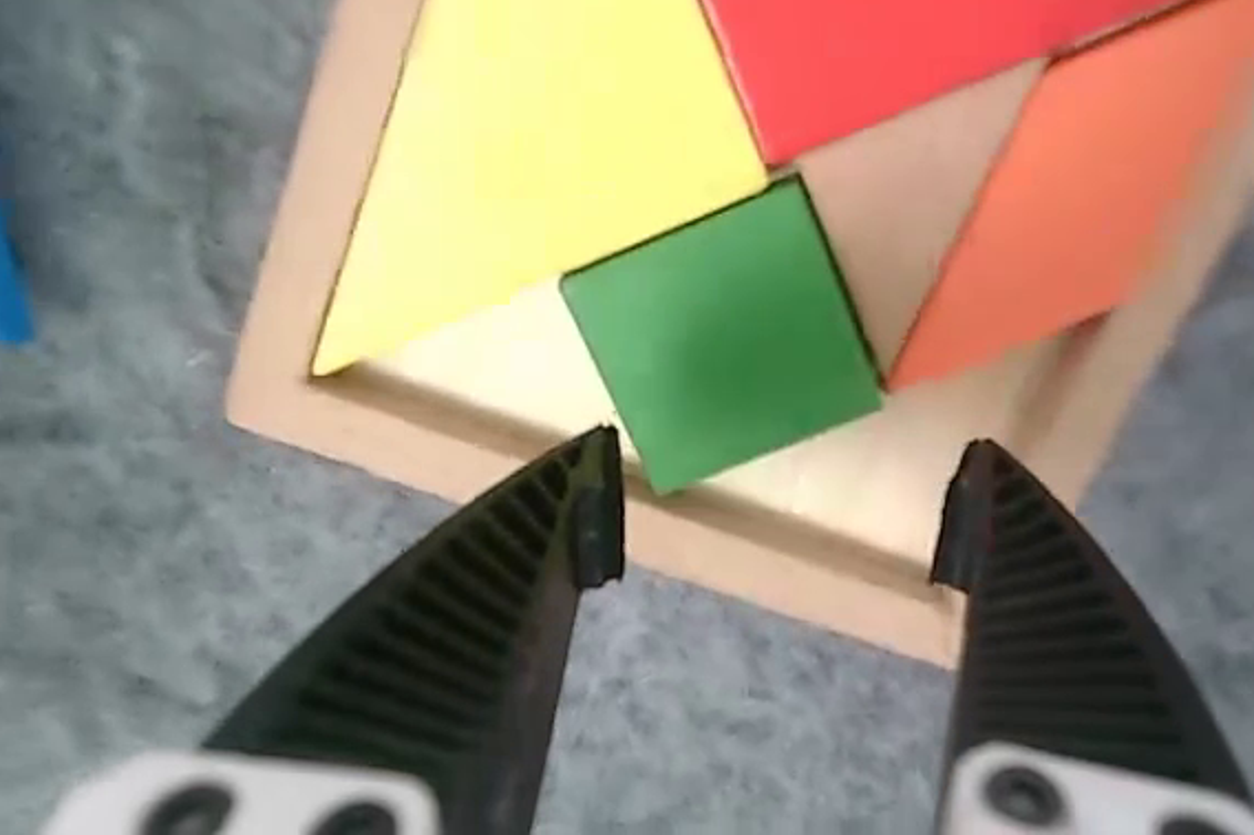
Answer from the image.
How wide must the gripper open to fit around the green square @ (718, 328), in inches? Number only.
1.4
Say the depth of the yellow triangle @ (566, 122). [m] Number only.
0.133
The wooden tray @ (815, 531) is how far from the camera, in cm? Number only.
15.8
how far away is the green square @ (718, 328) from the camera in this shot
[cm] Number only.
14.2
